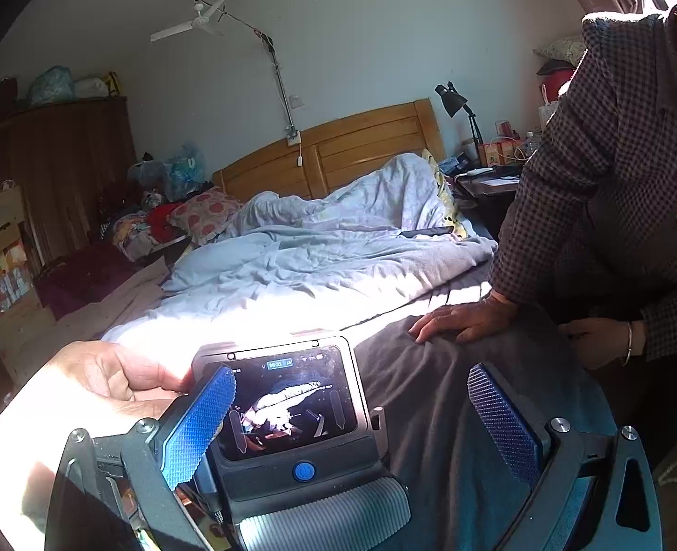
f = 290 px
**Question:** Say how far point 300,93 is from point 237,112.
Options: 0.4 metres | 0.8 metres
**Answer:** 0.4 metres

**Question:** Say how far point 386,266 is from point 492,485.
Options: 0.7 metres | 0.5 metres
**Answer:** 0.5 metres

**Question:** Say how far point 560,372 is from point 231,62.
Options: 2.2 metres | 1.1 metres
**Answer:** 2.2 metres

